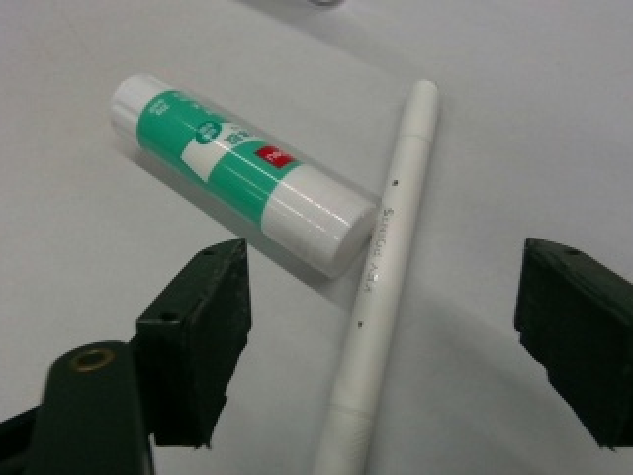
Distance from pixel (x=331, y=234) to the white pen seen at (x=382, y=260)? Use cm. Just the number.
2.3
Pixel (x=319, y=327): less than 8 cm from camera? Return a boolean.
False
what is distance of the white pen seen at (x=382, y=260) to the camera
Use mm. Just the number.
134
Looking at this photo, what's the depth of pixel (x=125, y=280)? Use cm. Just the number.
14.5
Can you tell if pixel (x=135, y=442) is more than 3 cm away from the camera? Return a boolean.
True
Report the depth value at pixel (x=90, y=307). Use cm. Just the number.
14.2
